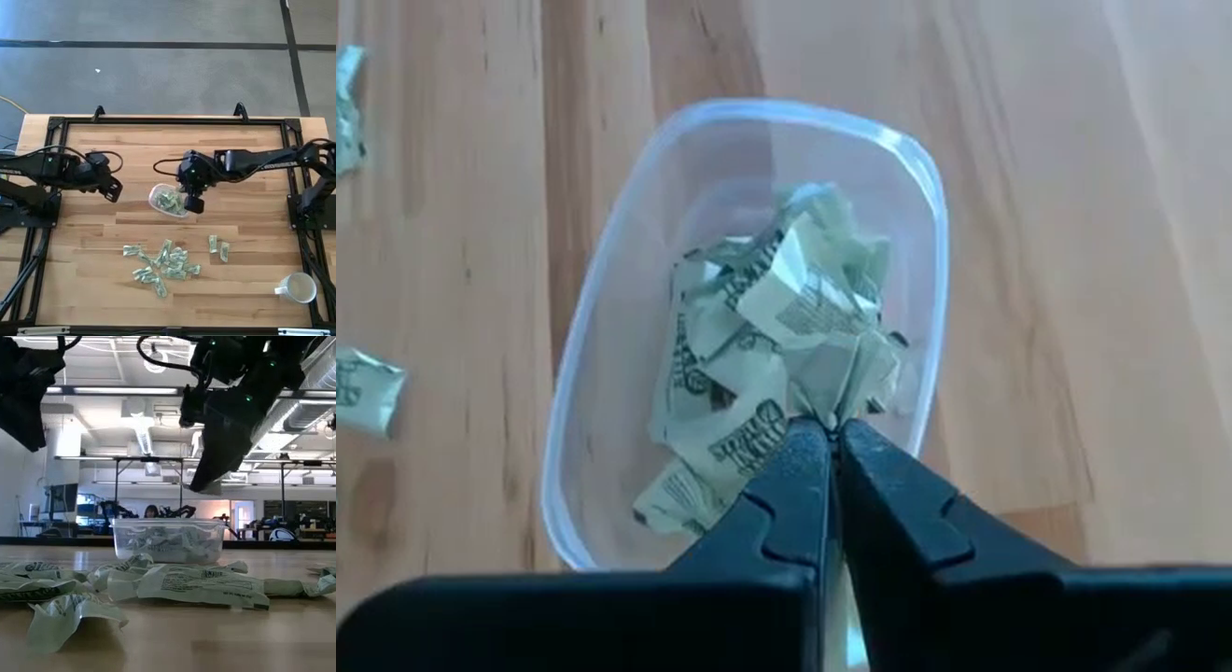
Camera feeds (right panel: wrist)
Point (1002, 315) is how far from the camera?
8.2 inches

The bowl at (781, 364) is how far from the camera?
6.9 inches

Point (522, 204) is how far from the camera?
9.0 inches

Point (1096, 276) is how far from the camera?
8.2 inches

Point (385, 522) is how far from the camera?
8.0 inches

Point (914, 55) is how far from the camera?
9.2 inches

